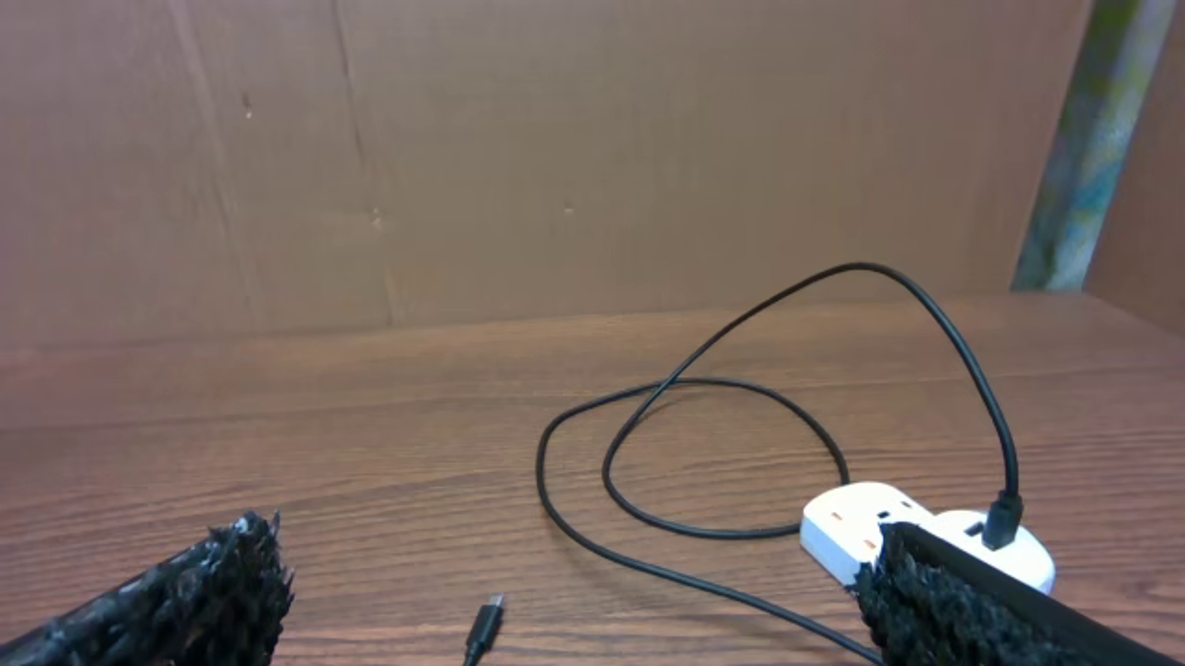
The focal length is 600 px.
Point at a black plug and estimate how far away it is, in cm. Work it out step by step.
Position in the image: (1006, 509)
Opposite edges: (995, 548), (1011, 494)
Span in pixels = √((1011 − 995)² + (548 − 494)²) = 56 px
True span ≈ 2.5 cm
Distance from the camera = focal length × true span / span in pixels = 600 × 2.5 / 56 = 26.8 cm
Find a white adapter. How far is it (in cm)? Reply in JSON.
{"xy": [845, 515], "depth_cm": 32.5}
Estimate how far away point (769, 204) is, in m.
0.614
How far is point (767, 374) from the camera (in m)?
0.518
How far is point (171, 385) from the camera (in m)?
0.549
